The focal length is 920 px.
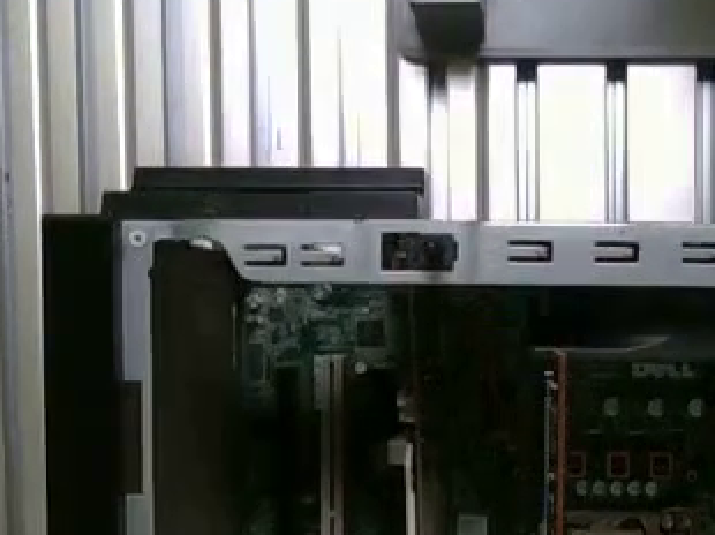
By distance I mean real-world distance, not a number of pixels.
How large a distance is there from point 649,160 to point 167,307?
0.230m

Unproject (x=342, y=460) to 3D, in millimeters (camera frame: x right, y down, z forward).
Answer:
(-6, 83, 389)

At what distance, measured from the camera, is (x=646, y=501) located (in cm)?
37.0

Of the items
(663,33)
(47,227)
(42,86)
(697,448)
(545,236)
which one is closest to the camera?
(545,236)

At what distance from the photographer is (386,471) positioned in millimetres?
387

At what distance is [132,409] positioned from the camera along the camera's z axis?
254 mm

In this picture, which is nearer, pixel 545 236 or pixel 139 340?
pixel 545 236

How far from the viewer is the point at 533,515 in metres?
0.377

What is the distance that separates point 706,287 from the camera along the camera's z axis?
22.4cm

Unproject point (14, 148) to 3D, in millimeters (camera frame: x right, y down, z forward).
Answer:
(-153, -52, 446)

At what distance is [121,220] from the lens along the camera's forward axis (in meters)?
0.258

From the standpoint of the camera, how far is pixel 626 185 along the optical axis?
0.396 m

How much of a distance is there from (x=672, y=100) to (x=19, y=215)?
0.298 metres

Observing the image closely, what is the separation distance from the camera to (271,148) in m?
0.425

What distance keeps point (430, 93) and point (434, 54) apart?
17 mm

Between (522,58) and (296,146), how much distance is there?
0.107 m

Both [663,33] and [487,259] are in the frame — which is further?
[663,33]

